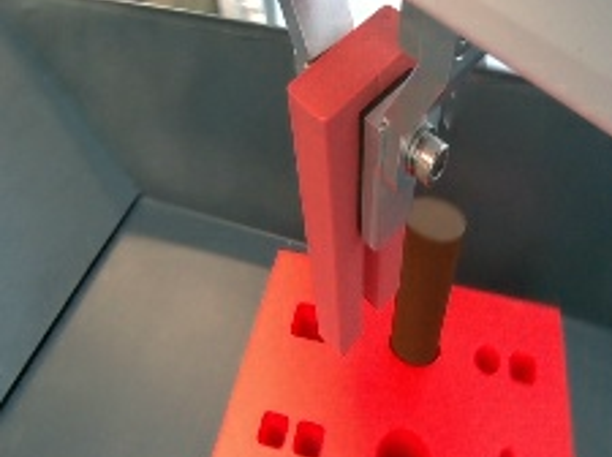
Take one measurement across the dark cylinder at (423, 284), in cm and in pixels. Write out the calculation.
Real span ≈ 9.8 cm
Edges: (408, 362), (440, 202)
Apparent span = √((440 − 408)² + (362 − 202)²) = 163 px
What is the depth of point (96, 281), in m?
0.41
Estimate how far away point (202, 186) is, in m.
0.43
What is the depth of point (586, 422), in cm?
33.8
